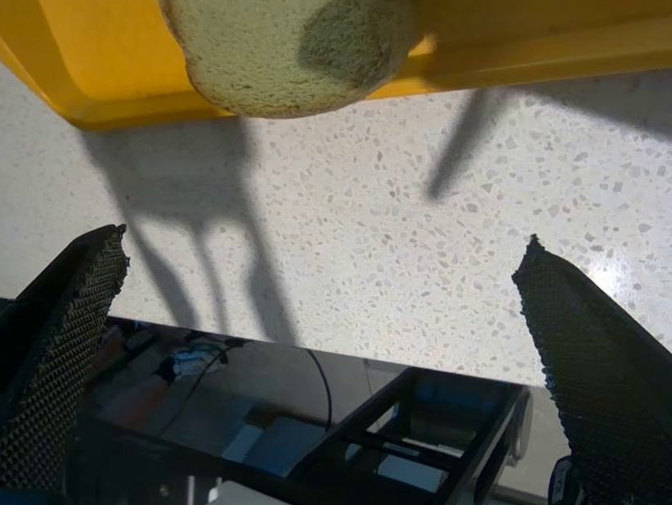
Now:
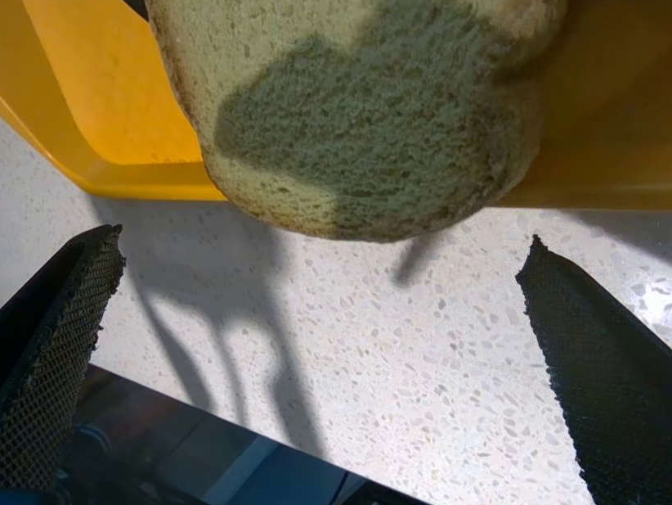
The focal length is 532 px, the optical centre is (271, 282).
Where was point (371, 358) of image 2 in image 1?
[329, 225]
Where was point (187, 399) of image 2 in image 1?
[171, 320]
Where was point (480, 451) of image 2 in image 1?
[422, 290]
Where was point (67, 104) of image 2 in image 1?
[59, 39]
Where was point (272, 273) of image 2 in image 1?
[243, 163]
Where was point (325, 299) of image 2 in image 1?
[288, 177]
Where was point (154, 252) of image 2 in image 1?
[139, 170]
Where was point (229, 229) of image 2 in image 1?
[204, 130]
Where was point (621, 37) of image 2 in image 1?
out of view
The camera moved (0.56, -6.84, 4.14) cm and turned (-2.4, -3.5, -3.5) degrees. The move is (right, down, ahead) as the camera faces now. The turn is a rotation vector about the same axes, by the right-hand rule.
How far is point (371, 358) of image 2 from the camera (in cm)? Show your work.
Match in image 1: (329, 225)
Lens distortion: small
With the camera's turn undone = (329, 225) rotated by (2.4, 3.5, 3.5) degrees = (367, 206)
Shift in y = 206 - 358 = -152 px
Pixels from centre = 206 - 282 = -76 px
Depth = (focal length × move down - pixels from centre × move ahead) / shift = (532 × (-6.84) - (-76) × 4.14) / (-152) = (-3638.88 - (-314.64)) / (-152) = -3324.24 / (-152) = 21.9 cm
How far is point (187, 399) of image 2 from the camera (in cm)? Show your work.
Match in image 1: (171, 320)
Lens distortion: small
With the camera's turn undone = (171, 320) rotated by (2.4, 3.5, 3.5) degrees = (203, 292)
Shift in y = 292 - 399 = -107 px
Pixels from centre = 292 - 282 = 10 px
Depth = (focal length × move down - pixels from centre × move ahead) / shift = (532 × (-6.84) - 10 × 4.14) / (-107) = (-3638.88 - 41.4) / (-107) = -3680.28 / (-107) = 34.4 cm
